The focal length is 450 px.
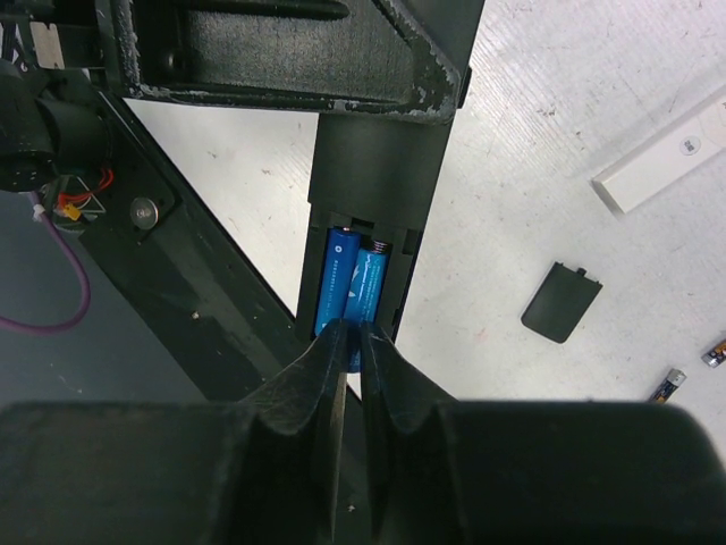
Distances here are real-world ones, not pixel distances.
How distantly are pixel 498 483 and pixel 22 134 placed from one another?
1.230ft

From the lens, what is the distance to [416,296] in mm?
376

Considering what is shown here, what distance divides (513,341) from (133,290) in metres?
0.36

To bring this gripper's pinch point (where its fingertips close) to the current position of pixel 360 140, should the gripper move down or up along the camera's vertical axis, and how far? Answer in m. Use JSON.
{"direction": "up", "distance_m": 0.056}

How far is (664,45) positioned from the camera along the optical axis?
11.55 inches

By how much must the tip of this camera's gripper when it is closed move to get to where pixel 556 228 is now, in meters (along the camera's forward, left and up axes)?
(0.187, -0.151, 0.051)

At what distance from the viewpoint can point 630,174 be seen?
29.4 centimetres

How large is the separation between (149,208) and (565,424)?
437mm

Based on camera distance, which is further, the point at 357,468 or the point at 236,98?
the point at 357,468

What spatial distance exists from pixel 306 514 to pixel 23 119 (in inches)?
14.03

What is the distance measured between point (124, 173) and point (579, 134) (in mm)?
385

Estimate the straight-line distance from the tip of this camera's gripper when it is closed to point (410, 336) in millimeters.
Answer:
243

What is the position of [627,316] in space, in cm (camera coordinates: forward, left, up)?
(33.7, -20.4, -3.4)

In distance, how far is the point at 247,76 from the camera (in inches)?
4.58

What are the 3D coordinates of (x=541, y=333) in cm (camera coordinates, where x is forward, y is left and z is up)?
(35.2, -14.3, -4.9)

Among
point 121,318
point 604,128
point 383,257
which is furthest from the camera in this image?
point 121,318

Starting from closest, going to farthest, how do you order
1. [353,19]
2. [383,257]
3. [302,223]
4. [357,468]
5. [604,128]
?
1. [353,19]
2. [383,257]
3. [604,128]
4. [302,223]
5. [357,468]

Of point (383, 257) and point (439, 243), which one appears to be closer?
point (383, 257)

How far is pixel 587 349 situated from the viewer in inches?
13.80

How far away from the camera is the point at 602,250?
331mm

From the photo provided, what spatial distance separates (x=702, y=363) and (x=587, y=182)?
16.3cm

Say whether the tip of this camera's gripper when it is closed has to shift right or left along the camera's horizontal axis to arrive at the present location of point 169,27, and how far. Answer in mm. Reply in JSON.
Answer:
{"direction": "left", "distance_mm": 45}

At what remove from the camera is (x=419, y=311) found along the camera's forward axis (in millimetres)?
378

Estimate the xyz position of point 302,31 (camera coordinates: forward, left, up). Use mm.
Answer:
(110, 14, 60)

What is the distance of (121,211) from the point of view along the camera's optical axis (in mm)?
419

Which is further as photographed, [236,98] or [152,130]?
[152,130]

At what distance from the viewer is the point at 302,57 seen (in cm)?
11.3
